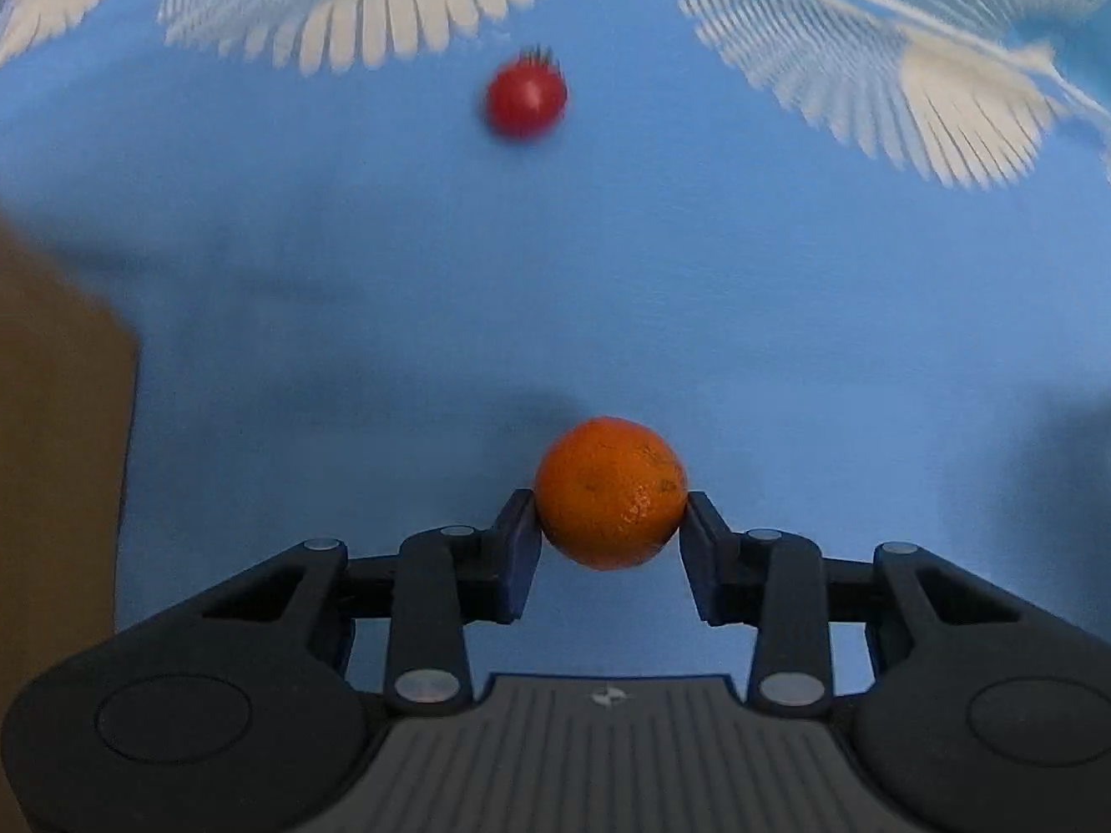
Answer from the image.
narrower than 75 millimetres, the small orange fruit at (609, 489)? (yes/no)
Yes
Estimate depth: the red fruit at (526, 97). No need to be exact. Write numbers in words.
Two hundred seventeen millimetres
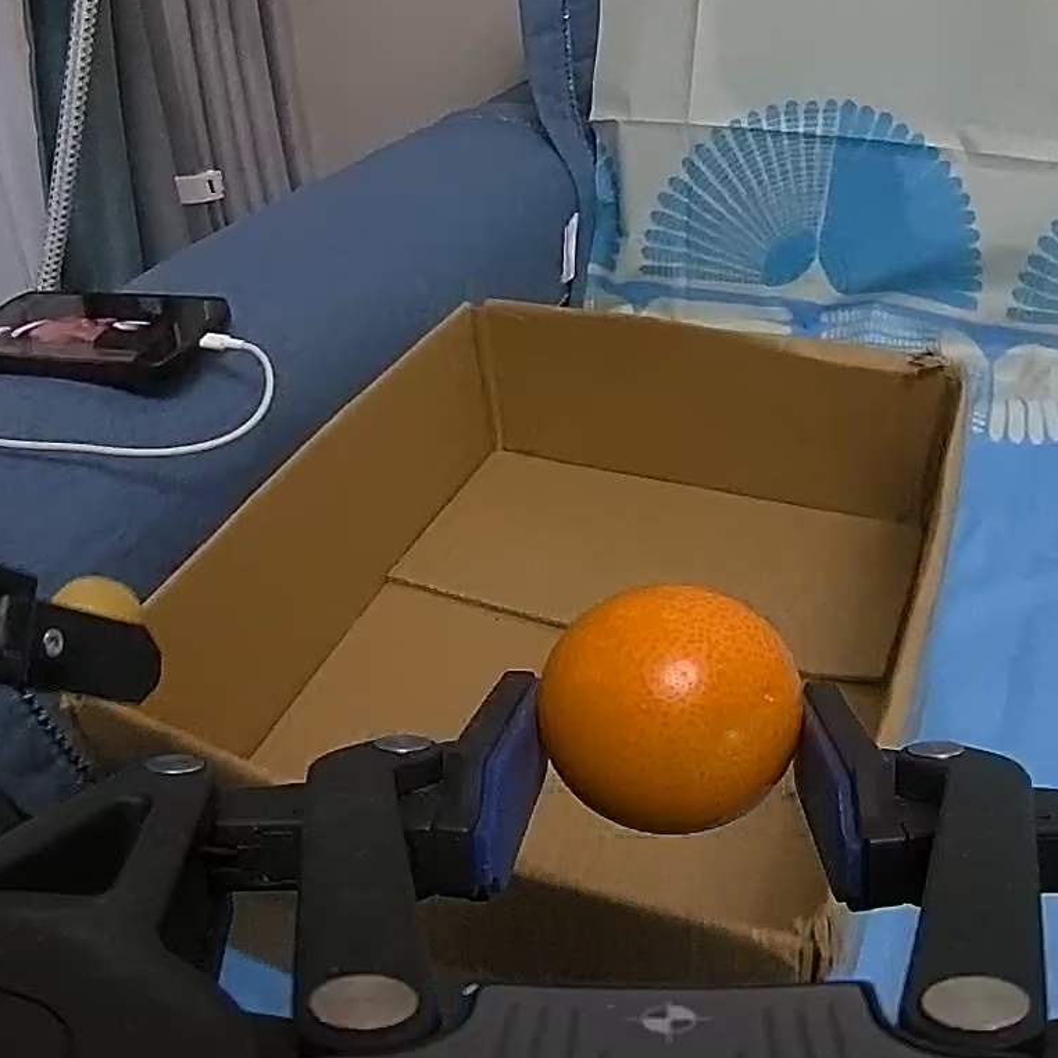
narrower than 47 millimetres, the oval orange fruit at (669, 708)? (yes/no)
Yes
Estimate depth: the oval orange fruit at (669, 708). No need to be exact. Write numbers in words.
One hundred twenty millimetres
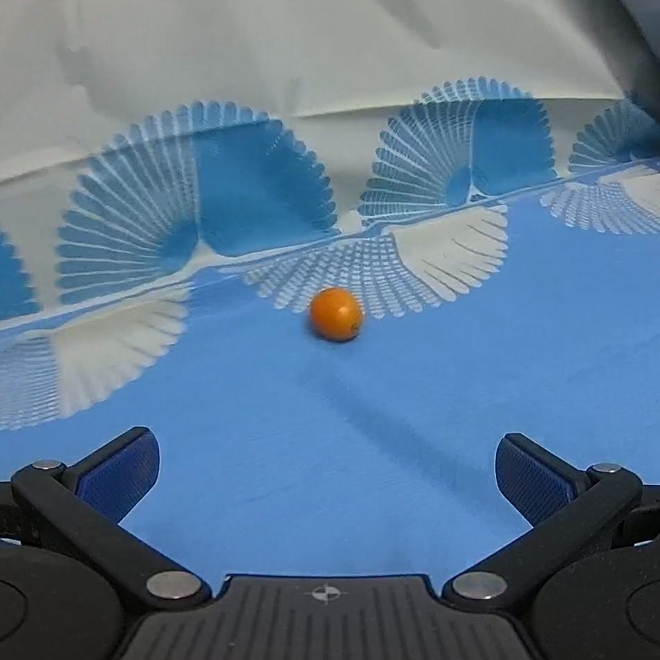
narrower than 69 millimetres, the orange at (334, 309)? (yes/no)
Yes
Estimate depth: the orange at (334, 309). No need to be exact. Write numbers in words.
Three hundred sixty millimetres
